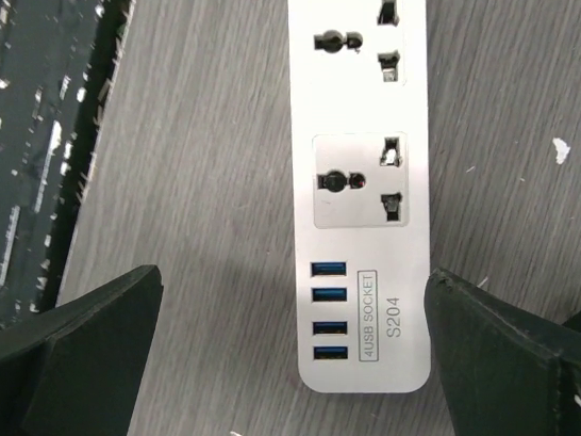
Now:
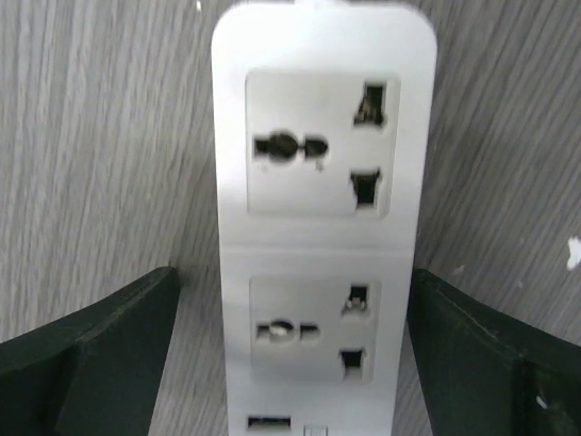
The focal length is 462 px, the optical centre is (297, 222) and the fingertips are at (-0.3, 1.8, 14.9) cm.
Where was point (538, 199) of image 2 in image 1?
[522, 108]
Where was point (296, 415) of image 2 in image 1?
[350, 259]
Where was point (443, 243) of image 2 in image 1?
[454, 148]
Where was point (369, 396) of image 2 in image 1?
[408, 235]
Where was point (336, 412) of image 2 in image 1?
[383, 253]
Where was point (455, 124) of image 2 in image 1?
[450, 55]
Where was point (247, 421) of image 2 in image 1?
[310, 268]
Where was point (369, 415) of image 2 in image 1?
[410, 255]
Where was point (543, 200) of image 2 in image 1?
[525, 108]
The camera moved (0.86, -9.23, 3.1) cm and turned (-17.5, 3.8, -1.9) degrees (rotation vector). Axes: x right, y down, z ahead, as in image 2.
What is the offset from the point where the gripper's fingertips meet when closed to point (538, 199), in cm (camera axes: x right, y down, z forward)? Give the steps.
In image 1: (522, 108)
Lens distortion: small
Without the rotation = (522, 108) rotated by (17.5, -3.8, 1.9) degrees = (518, -44)
Parallax in y = -44 − 199 = -243 px
Pixels from centre = -44 − 222 = -266 px
Depth = (focal length × move down − pixels from centre × move ahead) ÷ parallax = (462 × (-9.23) − (-266) × 3.1) ÷ (-243) = (-4264.26 − (-824.6)) ÷ (-243) = -3439.66 ÷ (-243) = 14.2 cm
Right of the camera = (x − centre x) × depth ÷ focal length = (538 − 297) × 14.2 ÷ 462 = 7.4 cm
Down from the camera = (y − centre y) × depth ÷ focal length = (199 − 222) × 14.2 ÷ 462 = -0.7 cm
From the fingertips = (right, down, depth) − fingertips = (7.4, -0.7, 14.2) − (-0.3, 1.8, 14.9) = (7.7, -2.5, -0.7) cm
Between the fingers? no
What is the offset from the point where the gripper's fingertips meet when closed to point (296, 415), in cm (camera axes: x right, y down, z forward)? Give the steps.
In image 1: (350, 259)
Lens distortion: small
Without the rotation = (350, 259) rotated by (17.5, -3.8, 1.9) degrees = (321, 117)
Parallax in y = 117 − 415 = -298 px
Pixels from centre = 117 − 222 = -105 px
Depth = (focal length × move down − pixels from centre × move ahead) ÷ parallax = (462 × (-9.23) − (-105) × 3.1) ÷ (-298) = (-4264.26 − (-325.5)) ÷ (-298) = -3938.76 ÷ (-298) = 13.2 cm
Right of the camera = (x − centre x) × depth ÷ focal length = (296 − 297) × 13.2 ÷ 462 = 0.0 cm
Down from the camera = (y − centre y) × depth ÷ focal length = (415 − 222) × 13.2 ÷ 462 = 5.5 cm
From the fingertips = (right, down, depth) − fingertips = (0.0, 5.5, 13.2) − (-0.3, 1.8, 14.9) = (0.3, 3.7, -1.7) cm
Between the fingers? maybe
